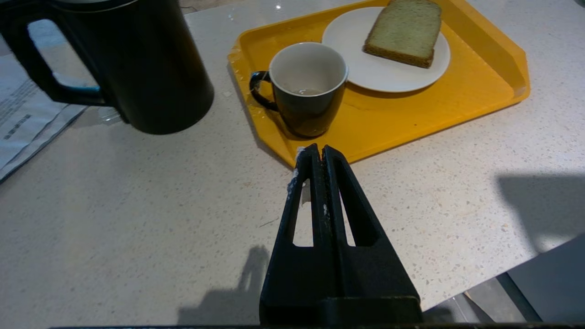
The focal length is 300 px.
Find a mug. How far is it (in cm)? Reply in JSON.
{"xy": [307, 72], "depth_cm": 38.9}
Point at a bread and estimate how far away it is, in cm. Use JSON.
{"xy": [401, 40], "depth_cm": 47.4}
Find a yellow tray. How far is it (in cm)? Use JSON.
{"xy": [382, 119], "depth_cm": 43.0}
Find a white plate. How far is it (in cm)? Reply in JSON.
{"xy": [378, 73], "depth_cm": 46.4}
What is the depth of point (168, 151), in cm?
40.2
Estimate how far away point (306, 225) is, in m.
0.340
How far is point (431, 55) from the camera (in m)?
0.456
